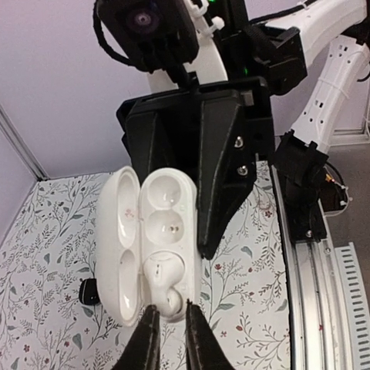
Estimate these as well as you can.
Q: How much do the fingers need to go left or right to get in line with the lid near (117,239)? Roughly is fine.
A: left: 2 cm
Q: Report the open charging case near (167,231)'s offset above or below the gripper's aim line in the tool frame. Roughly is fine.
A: up: 2 cm
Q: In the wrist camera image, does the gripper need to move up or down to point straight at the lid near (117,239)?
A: up
